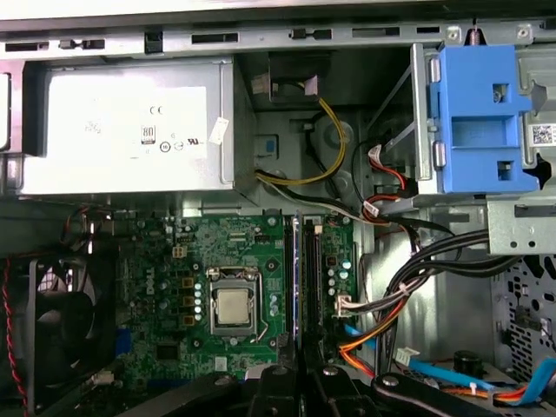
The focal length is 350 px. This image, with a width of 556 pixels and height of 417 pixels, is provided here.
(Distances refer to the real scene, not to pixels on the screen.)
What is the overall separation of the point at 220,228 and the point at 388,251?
0.17 meters

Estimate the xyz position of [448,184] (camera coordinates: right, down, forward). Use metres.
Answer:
(0.093, -0.016, 0.186)

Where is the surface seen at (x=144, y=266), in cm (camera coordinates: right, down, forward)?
(-13.2, 5.3, 34.3)

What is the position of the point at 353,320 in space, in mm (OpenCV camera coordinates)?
(72, 101, 324)

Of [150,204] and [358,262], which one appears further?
[358,262]

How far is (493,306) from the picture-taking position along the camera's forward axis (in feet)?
1.14

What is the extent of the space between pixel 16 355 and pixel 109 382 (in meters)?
0.14

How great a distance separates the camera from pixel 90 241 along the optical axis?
29.5cm

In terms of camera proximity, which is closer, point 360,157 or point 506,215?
point 506,215

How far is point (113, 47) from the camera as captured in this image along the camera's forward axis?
0.20m

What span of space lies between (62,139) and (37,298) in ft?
0.32

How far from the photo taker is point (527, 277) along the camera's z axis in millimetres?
306

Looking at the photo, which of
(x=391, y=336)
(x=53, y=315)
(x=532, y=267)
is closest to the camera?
(x=53, y=315)

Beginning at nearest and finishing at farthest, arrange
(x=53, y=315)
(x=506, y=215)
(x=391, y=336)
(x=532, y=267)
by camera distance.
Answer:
(x=506, y=215) < (x=53, y=315) < (x=391, y=336) < (x=532, y=267)

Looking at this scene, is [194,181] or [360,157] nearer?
[194,181]

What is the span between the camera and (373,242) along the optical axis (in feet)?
1.11

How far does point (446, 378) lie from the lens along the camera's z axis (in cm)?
27.6

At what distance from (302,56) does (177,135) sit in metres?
0.09

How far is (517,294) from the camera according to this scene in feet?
1.04

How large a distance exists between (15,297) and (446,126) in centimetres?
26.7

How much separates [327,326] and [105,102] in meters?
0.26

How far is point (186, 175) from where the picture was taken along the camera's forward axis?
202 mm

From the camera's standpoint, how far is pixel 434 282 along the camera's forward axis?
13.75 inches
